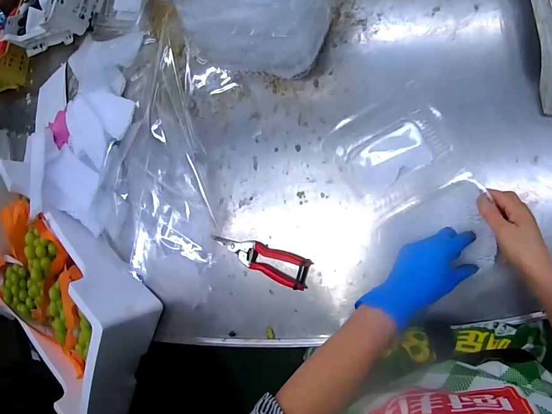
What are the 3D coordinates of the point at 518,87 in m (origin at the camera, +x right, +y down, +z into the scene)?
(0.336, -0.174, 0.441)

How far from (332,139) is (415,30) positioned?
8.25 inches

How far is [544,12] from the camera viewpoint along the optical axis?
353 mm

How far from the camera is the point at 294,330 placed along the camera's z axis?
58.2 centimetres

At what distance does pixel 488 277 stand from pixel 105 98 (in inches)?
30.70

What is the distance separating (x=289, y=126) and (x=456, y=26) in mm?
298

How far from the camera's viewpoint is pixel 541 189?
43.4cm

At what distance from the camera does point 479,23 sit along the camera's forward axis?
1.511 ft

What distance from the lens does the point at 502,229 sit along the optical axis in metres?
0.381

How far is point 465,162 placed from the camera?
18.72 inches

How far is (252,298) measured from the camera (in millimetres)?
609

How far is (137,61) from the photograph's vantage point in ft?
2.347

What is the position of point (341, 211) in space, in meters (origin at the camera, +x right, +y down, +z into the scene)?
(0.095, 0.006, 0.548)

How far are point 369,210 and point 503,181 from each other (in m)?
0.196

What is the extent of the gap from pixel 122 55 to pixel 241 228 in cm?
46.8

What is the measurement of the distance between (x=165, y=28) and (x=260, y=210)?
0.375 meters

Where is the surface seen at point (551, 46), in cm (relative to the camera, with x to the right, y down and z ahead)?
(33.0, -20.6, 35.0)

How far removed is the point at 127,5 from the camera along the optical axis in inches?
28.58
